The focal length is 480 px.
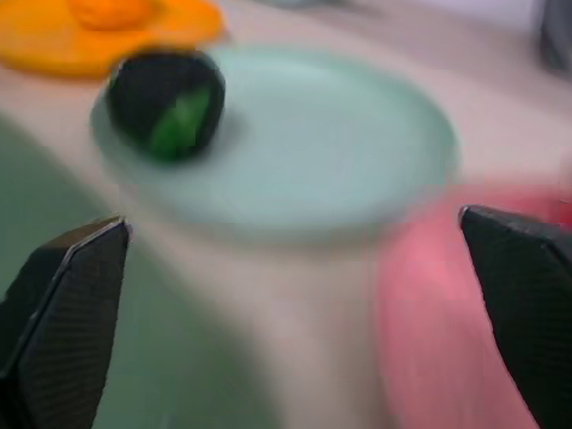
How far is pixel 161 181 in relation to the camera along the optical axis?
0.747ft

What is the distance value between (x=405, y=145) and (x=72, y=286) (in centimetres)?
22.2

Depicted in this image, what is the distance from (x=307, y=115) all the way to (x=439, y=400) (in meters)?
0.20

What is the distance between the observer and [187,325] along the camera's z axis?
165 mm

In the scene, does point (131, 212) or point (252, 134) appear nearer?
point (131, 212)

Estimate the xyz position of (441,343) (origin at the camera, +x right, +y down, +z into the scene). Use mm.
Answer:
(52, 43, 163)

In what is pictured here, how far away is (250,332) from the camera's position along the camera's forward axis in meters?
0.17

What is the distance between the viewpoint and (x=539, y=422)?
3.11 inches

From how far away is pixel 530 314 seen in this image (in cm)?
8.0

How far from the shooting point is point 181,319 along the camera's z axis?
16.7 centimetres

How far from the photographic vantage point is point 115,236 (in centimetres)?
8.9

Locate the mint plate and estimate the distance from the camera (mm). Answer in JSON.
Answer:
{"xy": [325, 150], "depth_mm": 268}

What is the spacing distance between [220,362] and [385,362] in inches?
2.12

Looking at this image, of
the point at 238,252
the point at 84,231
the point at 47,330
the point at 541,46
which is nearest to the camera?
the point at 47,330

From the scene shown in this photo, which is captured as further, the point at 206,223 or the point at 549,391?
the point at 206,223

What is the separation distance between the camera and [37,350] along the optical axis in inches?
2.30

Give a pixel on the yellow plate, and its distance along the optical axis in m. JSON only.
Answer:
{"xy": [26, 34], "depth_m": 0.364}

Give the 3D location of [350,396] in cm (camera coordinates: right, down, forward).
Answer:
(2.0, 5.7, 15.3)

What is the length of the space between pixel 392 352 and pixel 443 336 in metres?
0.02
